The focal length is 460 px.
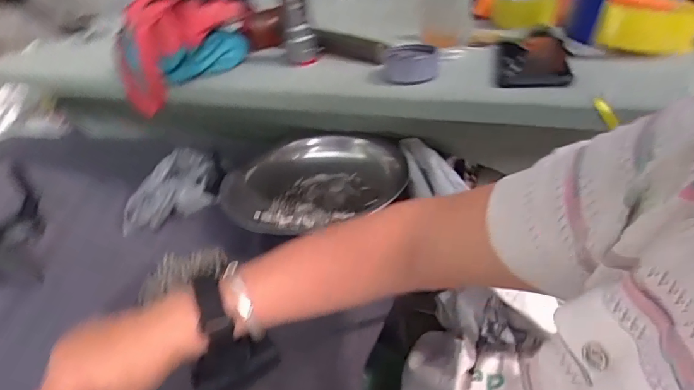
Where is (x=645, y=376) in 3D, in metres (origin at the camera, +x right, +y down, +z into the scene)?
(0.128, 0.078, 0.195)

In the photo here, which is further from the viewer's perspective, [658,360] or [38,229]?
[38,229]

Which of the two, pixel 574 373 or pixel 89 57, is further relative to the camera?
pixel 89 57

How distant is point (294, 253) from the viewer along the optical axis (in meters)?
0.376

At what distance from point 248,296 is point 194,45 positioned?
391 mm

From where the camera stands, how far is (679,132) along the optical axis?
0.218 meters

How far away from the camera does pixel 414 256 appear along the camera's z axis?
0.364 m

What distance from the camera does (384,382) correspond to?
2.676ft

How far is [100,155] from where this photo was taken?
858 millimetres

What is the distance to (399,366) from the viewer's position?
2.683 feet

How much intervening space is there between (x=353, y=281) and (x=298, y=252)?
2.03 inches

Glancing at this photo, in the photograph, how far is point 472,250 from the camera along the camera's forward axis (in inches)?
13.98

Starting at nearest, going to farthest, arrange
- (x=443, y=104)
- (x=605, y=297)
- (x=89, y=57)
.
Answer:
(x=605, y=297), (x=443, y=104), (x=89, y=57)

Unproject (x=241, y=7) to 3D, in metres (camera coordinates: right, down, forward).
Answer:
(-0.158, -0.281, 0.683)

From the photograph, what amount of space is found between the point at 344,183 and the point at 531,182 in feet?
1.406

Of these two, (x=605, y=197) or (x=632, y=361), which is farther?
(x=605, y=197)

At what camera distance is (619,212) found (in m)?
0.235

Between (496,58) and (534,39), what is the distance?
0.179 ft

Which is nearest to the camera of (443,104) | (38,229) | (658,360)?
(658,360)

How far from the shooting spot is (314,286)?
0.373 meters

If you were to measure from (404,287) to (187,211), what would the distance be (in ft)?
1.334

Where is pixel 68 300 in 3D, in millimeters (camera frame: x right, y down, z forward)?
(-371, 141, 607)

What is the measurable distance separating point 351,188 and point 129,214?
1.110 feet
